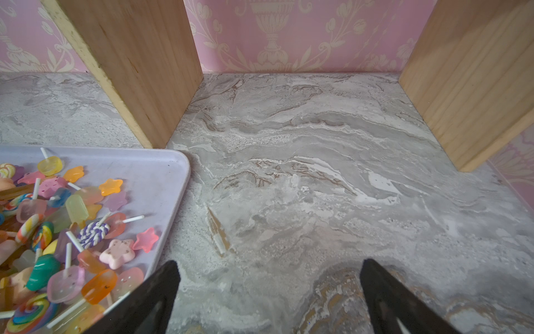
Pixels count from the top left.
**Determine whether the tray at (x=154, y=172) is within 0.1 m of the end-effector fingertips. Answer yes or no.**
no

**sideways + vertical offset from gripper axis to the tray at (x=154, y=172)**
left by 0.139 m; down by 0.022 m

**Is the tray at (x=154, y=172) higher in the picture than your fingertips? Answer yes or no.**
yes

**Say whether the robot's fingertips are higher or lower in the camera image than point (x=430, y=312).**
higher

